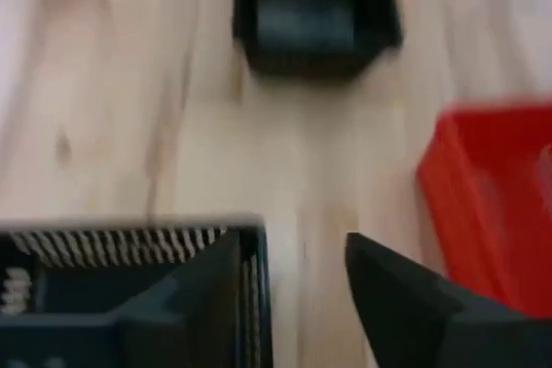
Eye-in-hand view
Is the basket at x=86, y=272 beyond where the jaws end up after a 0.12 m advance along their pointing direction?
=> No.
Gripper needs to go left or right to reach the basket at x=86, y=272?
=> Left.
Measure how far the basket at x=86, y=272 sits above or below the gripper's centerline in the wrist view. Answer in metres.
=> Down 0.071 m.
